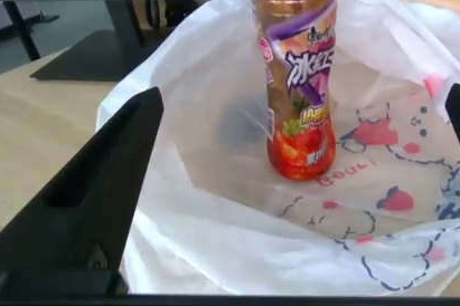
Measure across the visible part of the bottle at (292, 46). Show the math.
Actual size ≈ 5.6 cm
Edges: (259, 46), (334, 46)
Size in the image = 334 - 259 = 75 px
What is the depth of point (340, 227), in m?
0.29
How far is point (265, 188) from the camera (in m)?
0.33
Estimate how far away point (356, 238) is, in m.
0.25
